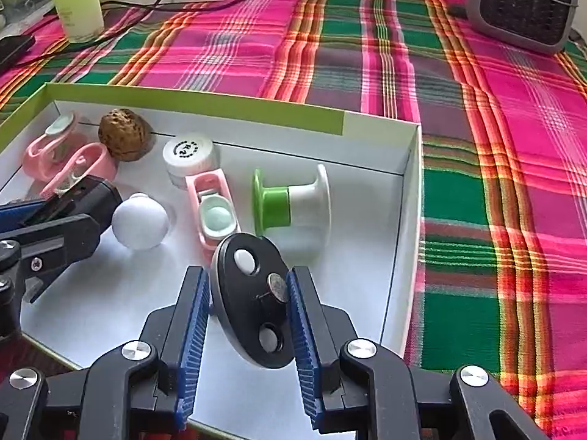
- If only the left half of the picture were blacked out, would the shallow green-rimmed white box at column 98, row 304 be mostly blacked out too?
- yes
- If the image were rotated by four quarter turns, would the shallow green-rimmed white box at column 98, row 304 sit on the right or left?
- left
